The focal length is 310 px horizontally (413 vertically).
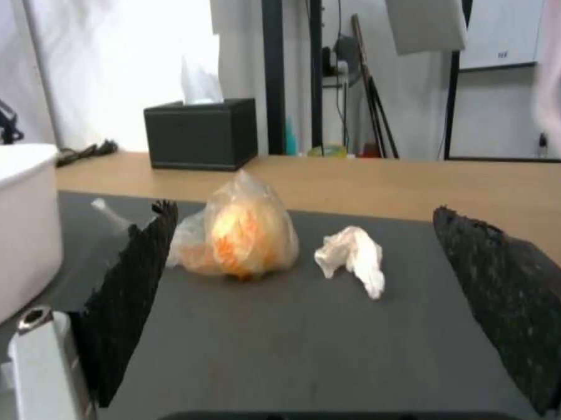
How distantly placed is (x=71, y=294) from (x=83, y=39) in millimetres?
887

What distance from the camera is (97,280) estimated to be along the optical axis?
0.256 feet

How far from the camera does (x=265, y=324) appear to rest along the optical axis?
0.231 metres

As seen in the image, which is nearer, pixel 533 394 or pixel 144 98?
pixel 533 394

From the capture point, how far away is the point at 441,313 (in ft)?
0.773

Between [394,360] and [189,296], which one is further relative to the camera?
[189,296]

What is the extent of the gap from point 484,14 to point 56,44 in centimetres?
244.0

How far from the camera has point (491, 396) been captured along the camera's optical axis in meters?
0.181

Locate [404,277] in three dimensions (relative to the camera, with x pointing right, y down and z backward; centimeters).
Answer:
(11.1, 4.5, -27.1)

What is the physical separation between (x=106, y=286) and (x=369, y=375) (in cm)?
16.8

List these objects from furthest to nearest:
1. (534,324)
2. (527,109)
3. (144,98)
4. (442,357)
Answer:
1. (527,109)
2. (144,98)
3. (442,357)
4. (534,324)

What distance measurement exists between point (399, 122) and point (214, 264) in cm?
255.4

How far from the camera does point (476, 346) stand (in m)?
0.210

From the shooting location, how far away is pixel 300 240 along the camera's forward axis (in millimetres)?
327

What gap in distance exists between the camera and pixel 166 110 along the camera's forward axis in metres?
0.610

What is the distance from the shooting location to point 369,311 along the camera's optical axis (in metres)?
0.240

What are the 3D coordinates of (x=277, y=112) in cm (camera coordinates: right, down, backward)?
(-0.9, -19.3, -80.6)

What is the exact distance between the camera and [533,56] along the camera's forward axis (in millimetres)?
2037

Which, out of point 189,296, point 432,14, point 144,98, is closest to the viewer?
point 189,296

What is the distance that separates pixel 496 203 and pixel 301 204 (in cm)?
25.0

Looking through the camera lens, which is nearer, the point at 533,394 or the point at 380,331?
the point at 533,394

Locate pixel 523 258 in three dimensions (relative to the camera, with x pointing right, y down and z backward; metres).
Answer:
(0.070, 0.010, -0.087)

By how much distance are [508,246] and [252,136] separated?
61.6 cm
